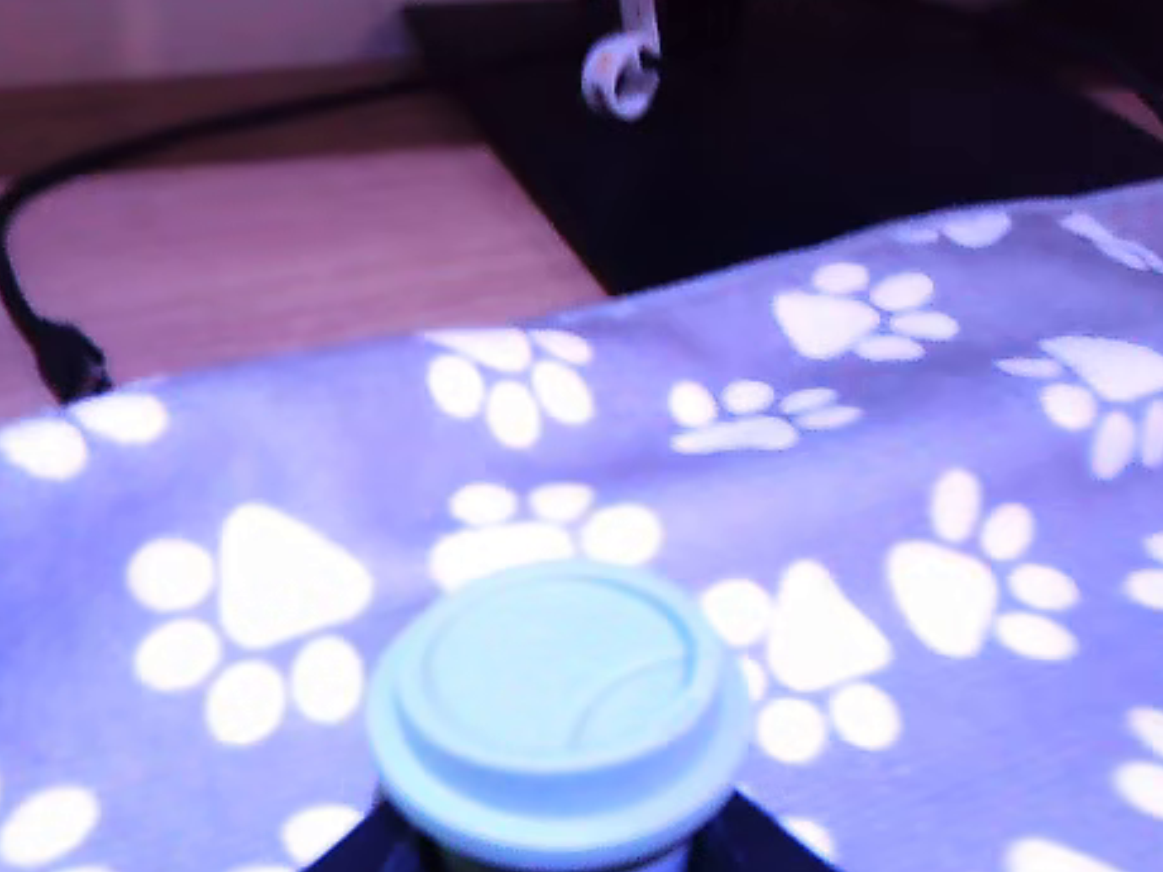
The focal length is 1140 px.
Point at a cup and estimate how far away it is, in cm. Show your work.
Pixel: (560, 714)
Endpoints: (439, 845), (747, 699)
Span in pixels = sqrt((747 - 439)**2 + (845 - 699)**2) = 341 px
Physical span ~ 3.1 cm
Depth = focal length * physical span / span in pixels = 1140 * 3.1 / 341 = 10.4 cm
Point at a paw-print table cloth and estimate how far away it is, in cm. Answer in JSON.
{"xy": [969, 468], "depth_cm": 18.3}
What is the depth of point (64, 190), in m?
0.270
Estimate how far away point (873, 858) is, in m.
0.143
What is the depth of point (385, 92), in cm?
32.5
